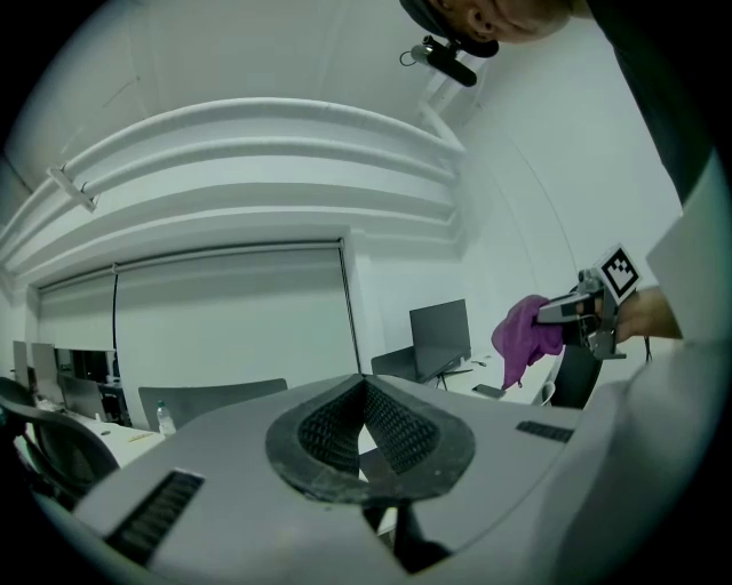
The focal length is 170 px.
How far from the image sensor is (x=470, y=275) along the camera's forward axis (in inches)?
53.61

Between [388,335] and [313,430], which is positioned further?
[388,335]

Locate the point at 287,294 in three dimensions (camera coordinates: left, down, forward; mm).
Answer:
(479, 19, 1026)

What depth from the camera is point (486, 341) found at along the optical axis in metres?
1.258

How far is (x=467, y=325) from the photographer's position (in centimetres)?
109.5

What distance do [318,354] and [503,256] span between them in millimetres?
1528

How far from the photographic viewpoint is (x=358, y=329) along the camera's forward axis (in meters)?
1.050

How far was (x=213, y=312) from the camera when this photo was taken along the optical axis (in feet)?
2.740

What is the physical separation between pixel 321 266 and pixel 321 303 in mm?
251

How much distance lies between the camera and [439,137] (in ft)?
2.937

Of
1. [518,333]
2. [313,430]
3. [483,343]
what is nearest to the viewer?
[313,430]

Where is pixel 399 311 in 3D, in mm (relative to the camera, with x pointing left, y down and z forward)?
(-225, 128, 1072)

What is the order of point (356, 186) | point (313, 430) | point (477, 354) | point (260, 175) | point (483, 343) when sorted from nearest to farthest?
point (313, 430), point (260, 175), point (356, 186), point (477, 354), point (483, 343)

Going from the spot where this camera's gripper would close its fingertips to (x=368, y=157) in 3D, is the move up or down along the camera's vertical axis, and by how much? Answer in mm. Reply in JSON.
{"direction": "up", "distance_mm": 761}

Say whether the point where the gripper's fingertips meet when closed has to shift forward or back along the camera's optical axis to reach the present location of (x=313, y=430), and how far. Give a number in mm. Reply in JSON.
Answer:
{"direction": "back", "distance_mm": 53}

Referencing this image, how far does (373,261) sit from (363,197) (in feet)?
1.517

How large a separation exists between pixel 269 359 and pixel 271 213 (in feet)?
2.814

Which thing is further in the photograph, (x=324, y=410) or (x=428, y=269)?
(x=428, y=269)

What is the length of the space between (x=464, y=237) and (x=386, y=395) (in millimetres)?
1658

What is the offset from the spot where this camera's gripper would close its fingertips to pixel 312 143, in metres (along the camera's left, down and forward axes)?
(0.249, -0.749, 0.533)

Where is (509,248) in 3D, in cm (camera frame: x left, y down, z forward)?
(-111.1, -32.8, 106.9)

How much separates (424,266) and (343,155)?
2.948 feet

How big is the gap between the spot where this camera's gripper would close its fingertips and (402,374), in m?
0.905

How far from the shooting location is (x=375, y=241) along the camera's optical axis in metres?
1.121

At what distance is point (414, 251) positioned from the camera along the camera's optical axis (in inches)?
48.38

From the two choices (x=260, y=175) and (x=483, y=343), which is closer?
(x=260, y=175)

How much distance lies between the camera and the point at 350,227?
1048 mm
